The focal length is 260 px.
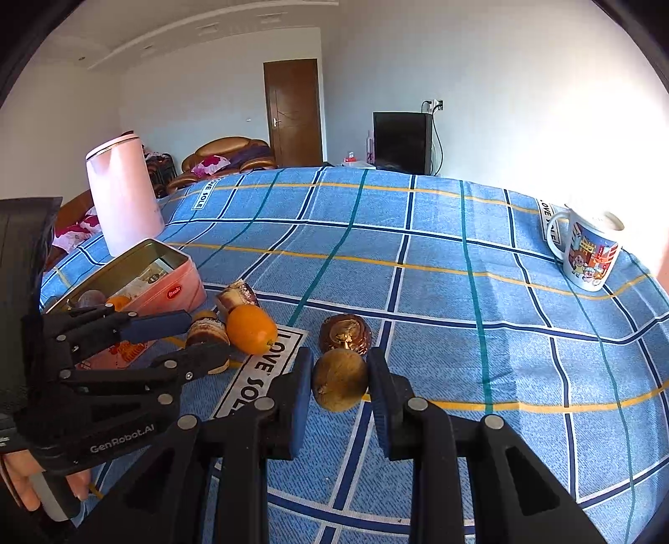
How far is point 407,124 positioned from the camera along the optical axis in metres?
1.40

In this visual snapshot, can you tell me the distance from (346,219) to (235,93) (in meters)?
4.27

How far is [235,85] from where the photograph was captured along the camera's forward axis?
286.3 cm

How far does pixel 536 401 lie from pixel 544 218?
31.1 cm

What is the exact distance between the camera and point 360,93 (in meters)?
2.23

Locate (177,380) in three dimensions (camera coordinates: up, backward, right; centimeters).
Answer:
(-4.7, -10.6, -8.1)

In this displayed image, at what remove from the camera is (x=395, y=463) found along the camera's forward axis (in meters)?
0.12

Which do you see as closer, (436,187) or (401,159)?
(436,187)

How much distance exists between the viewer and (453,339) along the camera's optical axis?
0.602 ft

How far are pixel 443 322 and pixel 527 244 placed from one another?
0.728 ft

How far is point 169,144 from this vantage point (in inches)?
118.06

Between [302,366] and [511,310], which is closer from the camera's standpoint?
[302,366]

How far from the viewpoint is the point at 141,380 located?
88 millimetres

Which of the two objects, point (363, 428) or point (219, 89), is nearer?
point (363, 428)

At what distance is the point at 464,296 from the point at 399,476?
171mm

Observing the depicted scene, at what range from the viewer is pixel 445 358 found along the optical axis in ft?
0.56

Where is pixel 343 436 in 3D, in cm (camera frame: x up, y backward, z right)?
(-8.7, -13.3, 0.4)
